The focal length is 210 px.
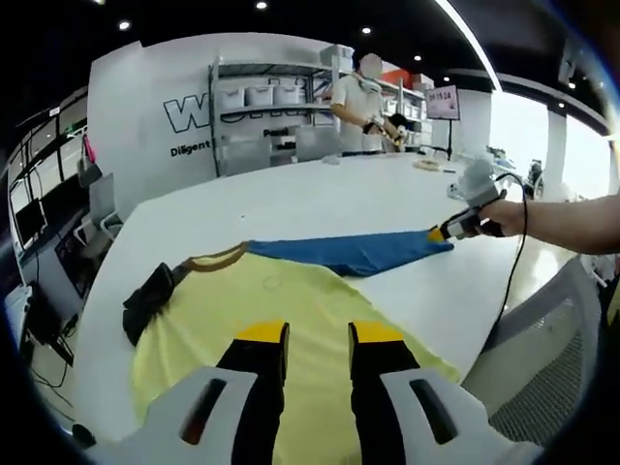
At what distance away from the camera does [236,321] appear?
248 millimetres

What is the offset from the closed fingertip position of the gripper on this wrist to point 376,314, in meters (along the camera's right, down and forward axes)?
(0.086, 0.061, 0.131)

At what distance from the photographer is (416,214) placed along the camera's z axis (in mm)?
531

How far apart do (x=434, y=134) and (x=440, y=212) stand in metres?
4.77

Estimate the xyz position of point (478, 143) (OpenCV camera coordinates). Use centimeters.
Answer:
(367.6, -198.8, 322.2)

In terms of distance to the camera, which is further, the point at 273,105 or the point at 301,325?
the point at 273,105

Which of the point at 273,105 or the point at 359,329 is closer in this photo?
the point at 359,329

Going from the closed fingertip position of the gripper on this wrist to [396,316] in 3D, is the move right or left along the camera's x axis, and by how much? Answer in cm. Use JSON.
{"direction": "right", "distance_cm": 11.5}

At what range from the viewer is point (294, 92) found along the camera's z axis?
2.02 meters

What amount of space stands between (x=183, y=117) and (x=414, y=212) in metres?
2.70

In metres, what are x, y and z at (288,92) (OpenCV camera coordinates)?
(-0.313, -1.626, 1.987)

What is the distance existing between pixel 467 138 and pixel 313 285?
16.629ft

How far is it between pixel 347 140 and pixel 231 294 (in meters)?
1.49

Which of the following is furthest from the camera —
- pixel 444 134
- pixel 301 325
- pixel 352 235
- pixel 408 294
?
pixel 444 134

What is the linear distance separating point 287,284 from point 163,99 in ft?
9.14

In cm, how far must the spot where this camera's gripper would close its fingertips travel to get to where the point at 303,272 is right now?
21.1

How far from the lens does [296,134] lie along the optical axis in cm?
219.2

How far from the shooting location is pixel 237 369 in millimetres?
62

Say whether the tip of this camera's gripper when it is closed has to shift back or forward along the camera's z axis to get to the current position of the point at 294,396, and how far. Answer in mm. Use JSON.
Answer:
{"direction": "forward", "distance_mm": 37}

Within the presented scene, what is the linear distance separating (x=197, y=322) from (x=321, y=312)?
181mm

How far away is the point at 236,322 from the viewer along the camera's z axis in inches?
9.73

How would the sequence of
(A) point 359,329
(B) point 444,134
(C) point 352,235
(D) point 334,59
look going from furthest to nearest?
(B) point 444,134 → (D) point 334,59 → (C) point 352,235 → (A) point 359,329

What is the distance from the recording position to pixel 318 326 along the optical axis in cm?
24.4

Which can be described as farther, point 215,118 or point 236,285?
point 215,118

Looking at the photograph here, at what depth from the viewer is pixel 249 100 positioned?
184.4 cm

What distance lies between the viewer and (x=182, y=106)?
1794mm

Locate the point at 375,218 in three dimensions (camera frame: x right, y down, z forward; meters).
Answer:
(0.156, -0.035, 0.518)
